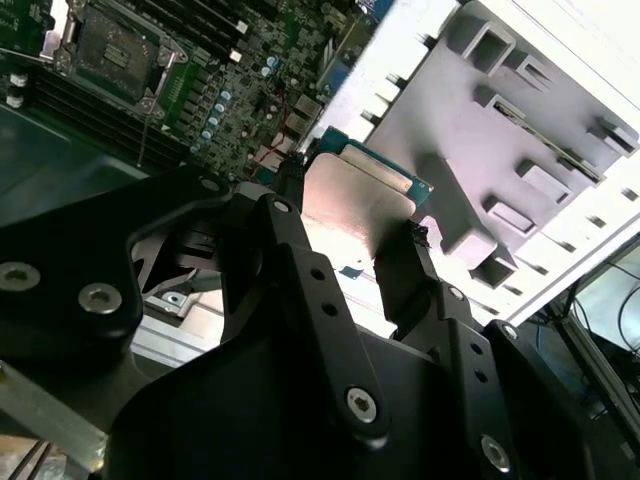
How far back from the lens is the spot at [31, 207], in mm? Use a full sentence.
From where the picture was taken, the spot at [31, 207] is about 279 mm away.
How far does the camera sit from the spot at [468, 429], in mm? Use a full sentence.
The range from the camera to the spot at [468, 429] is 68 mm.
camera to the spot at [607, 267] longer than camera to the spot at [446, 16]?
Yes.
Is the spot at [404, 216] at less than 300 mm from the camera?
Yes.
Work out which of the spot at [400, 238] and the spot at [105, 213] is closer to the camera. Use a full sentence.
Comparing the spot at [400, 238] with the spot at [105, 213], the nearer to the camera is the spot at [105, 213].
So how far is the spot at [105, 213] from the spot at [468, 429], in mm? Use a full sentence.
The distance separating the spot at [105, 213] and the spot at [468, 429] is roughly 80 mm.
